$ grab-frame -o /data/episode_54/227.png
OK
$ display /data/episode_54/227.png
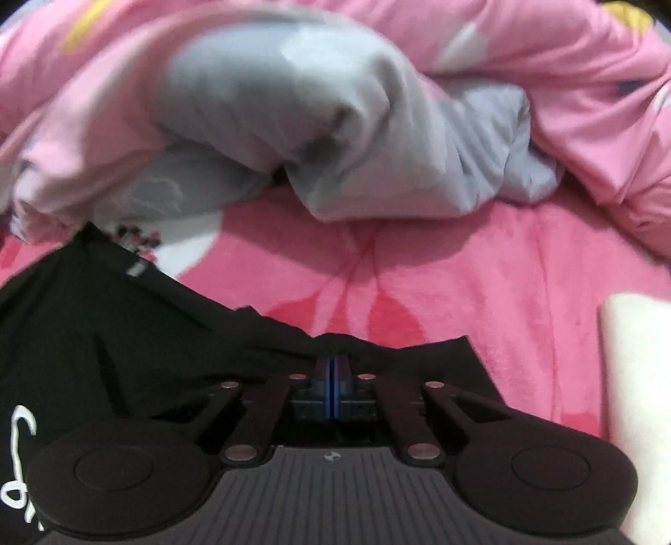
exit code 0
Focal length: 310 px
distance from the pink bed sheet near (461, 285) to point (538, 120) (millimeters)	176
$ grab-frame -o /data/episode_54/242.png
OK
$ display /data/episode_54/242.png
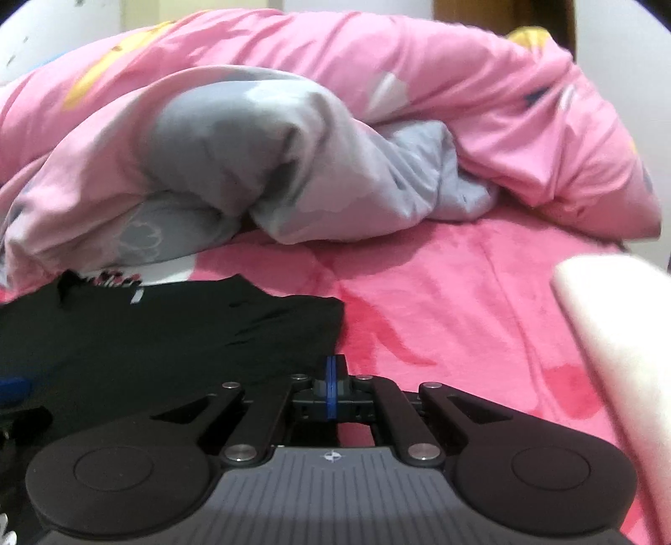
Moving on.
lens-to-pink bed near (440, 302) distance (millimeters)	213
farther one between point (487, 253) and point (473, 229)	point (473, 229)
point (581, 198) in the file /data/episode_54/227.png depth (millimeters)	253
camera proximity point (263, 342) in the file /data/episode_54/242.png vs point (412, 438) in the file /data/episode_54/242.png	point (412, 438) in the file /data/episode_54/242.png
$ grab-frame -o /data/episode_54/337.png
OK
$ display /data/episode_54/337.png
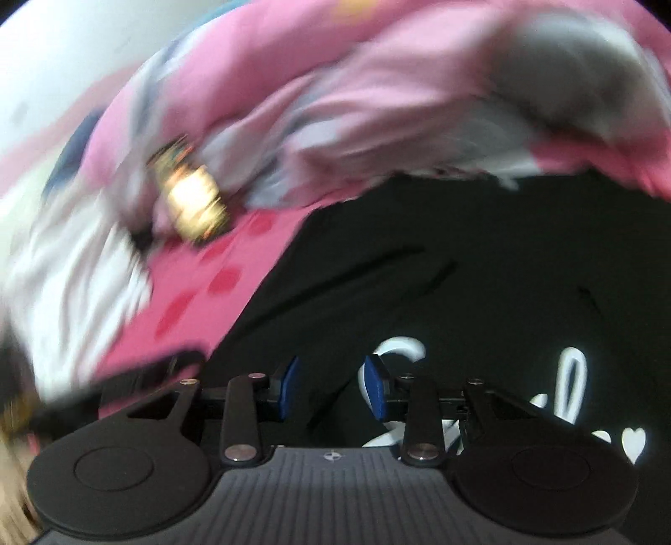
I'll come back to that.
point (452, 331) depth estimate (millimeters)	167
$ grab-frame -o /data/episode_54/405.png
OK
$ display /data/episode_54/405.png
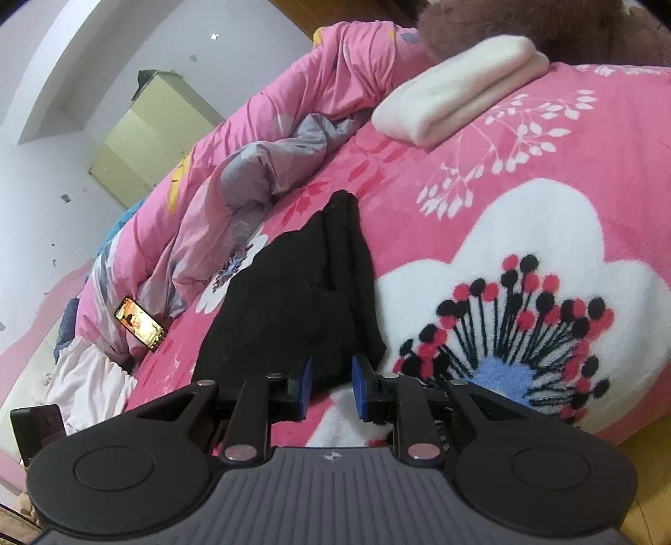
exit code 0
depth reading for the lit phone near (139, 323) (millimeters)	685
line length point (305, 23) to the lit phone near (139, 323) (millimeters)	2172
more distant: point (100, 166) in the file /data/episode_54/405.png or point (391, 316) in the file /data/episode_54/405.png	point (100, 166) in the file /data/episode_54/405.png
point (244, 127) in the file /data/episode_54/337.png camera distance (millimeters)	317
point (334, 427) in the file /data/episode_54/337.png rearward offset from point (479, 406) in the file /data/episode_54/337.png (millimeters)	83
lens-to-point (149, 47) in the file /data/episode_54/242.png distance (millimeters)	198
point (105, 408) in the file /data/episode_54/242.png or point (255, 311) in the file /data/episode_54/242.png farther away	point (255, 311) in the file /data/episode_54/242.png
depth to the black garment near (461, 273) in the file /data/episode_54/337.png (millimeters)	190
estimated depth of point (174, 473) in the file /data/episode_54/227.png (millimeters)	47
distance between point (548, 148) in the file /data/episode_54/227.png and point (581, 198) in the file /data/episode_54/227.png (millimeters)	87
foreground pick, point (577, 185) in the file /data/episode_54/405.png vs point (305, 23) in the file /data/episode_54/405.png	point (577, 185) in the file /data/episode_54/405.png
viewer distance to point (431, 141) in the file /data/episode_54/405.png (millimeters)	301
